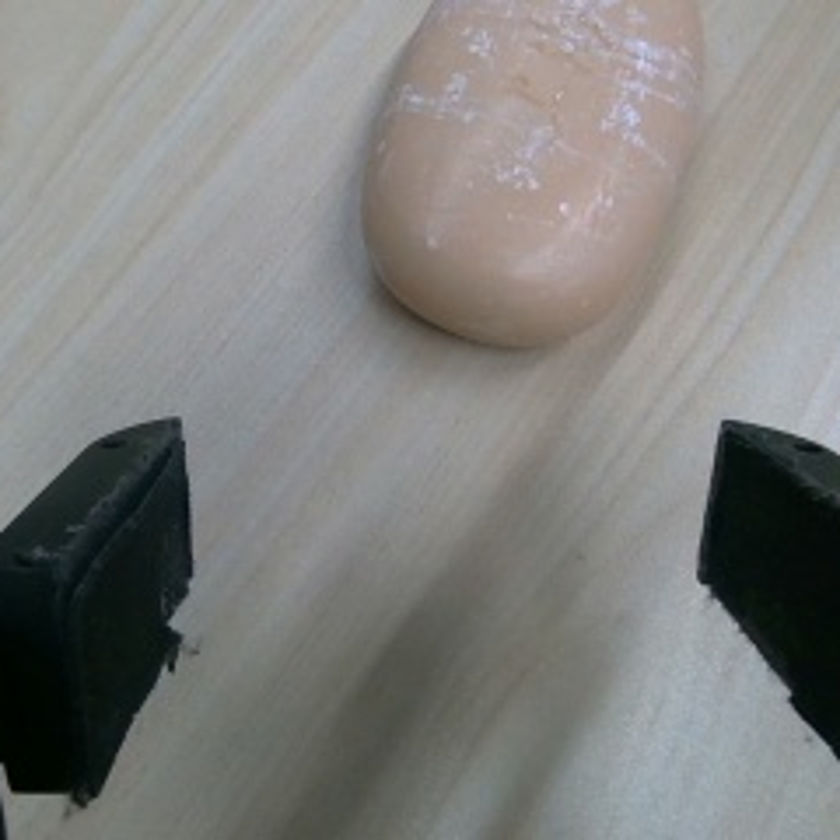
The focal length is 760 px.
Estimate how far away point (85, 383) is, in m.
0.153
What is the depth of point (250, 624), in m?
0.141
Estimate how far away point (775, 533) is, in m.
0.085
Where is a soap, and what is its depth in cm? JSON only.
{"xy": [533, 134], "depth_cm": 13.4}
